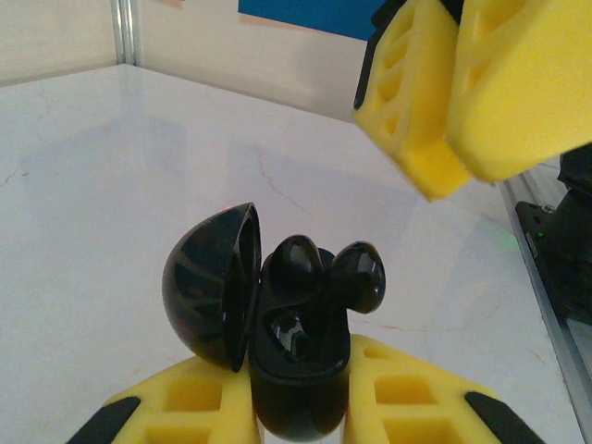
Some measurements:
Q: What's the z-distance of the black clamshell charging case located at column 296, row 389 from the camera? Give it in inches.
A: 2.6 in
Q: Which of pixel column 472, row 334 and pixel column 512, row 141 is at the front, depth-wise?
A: pixel column 512, row 141
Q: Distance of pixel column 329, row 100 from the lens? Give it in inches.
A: 27.1 in
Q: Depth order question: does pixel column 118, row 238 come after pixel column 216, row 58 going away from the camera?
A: no
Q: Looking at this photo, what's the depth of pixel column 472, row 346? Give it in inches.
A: 10.1 in
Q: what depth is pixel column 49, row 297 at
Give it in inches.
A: 9.2 in
